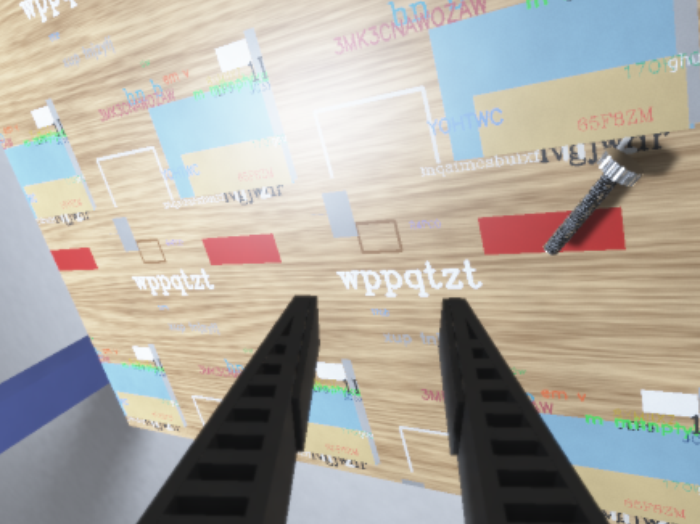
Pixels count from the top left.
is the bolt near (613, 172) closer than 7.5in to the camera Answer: no
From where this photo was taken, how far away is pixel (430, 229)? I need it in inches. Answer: I'd estimate 12.7in.
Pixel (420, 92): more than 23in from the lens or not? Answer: no
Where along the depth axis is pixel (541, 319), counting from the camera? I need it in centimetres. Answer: It's 30.6cm away.
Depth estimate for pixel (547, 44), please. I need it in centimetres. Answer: 25.2cm, roughly.
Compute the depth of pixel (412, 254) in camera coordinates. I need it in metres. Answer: Looks like 0.335m.
